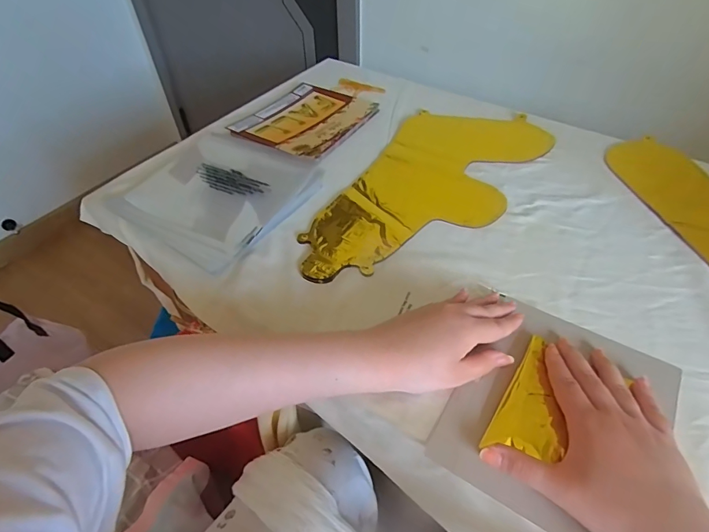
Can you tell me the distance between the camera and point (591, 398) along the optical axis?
1.135 ft

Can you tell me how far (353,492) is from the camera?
557 millimetres

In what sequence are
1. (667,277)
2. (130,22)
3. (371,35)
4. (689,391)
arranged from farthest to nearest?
1. (130,22)
2. (371,35)
3. (667,277)
4. (689,391)

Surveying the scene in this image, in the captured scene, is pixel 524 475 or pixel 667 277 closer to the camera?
pixel 524 475

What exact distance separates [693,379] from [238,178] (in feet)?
1.813

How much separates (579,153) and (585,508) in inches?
19.37

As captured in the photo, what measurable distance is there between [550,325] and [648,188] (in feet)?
0.955

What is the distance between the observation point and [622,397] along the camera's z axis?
1.143 feet

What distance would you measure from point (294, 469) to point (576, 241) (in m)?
0.442

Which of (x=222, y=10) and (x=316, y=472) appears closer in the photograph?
(x=316, y=472)

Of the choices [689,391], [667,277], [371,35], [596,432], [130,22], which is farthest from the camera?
[130,22]

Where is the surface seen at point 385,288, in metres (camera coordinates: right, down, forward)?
(0.033, 0.025, 0.457)

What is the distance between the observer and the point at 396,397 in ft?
1.216

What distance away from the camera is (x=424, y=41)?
1005 millimetres

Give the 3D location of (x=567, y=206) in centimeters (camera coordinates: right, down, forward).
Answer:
(27.0, -7.5, 54.0)

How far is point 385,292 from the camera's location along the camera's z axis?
1.485 feet

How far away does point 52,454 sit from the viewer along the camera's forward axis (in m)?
0.249

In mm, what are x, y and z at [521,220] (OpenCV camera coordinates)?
(207, -57, 526)

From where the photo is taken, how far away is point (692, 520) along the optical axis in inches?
10.55

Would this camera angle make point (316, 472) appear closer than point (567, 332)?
No

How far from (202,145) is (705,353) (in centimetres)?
66.9

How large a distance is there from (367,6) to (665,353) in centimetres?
94.3

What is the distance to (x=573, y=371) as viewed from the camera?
1.219ft
